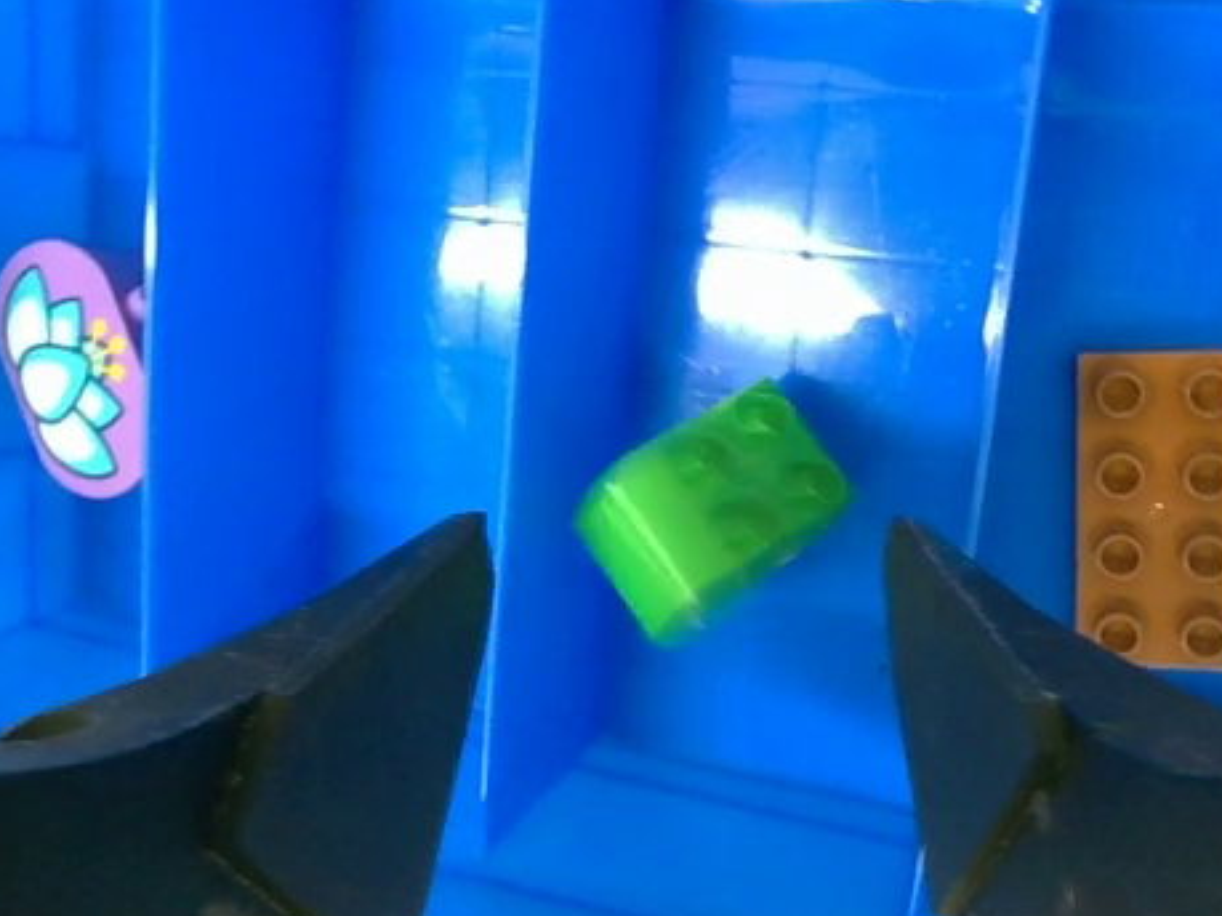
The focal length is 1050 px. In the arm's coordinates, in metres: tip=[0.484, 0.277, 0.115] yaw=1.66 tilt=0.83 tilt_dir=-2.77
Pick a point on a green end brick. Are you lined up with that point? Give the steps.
Green end brick: at (696, 512)
Going straight down, the gripper lands at: (788, 482)
Gap right in the image: about -0.014 m
Gap up in the image: about -0.005 m
Image right, in the arm's axes = (cos(yaw), sin(yaw)) = (cos(1.66), sin(1.66)) = (-0.089, 0.996)
Image up, in the arm's axes = (-sin(yaw), cos(yaw)) = (-0.996, -0.089)
Move = gap right * image right + gap up * image up = -0.014 * (-0.089, 0.996) + (-0.005) * (-0.996, -0.089) = (0.006, -0.013) m
Target = tip + move = (0.484, 0.277) + (0.006, -0.013) = (0.490, 0.264) m
Distance to move = sqrt(0.006^2 + (-0.013)^2) = 0.014 m
Lined up (within 0.02 m)? 0.014 < 0.02, so yes
